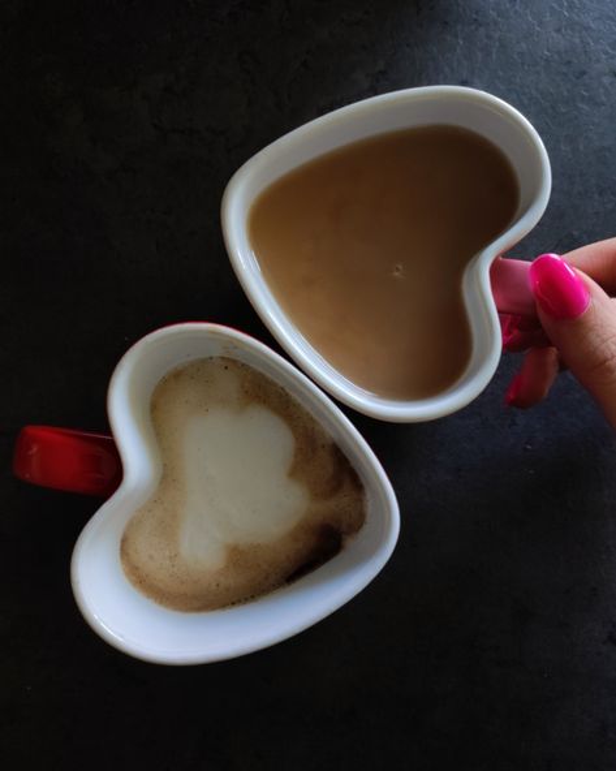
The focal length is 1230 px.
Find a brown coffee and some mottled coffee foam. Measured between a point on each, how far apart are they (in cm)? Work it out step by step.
Brown coffee: pixel (384, 253), depth: about 37.9 cm
Mottled coffee foam: pixel (254, 552), depth: about 39.9 cm
Difference in the image plane: about 10.3 cm
Depth difference = 39.9 - 37.9 = 2.0 cm
Distance = sqrt(difference in the image plane^2 + depth difference^2) = sqrt(10.3^2 + 2.0^2) = 10.5 cm
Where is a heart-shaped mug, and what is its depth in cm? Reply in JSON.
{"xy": [143, 479], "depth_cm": 38.0}
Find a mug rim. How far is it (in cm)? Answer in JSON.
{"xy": [149, 486], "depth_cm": 38.9}
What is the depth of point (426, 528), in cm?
42.2
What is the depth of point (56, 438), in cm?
36.4
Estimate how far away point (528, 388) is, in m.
0.41
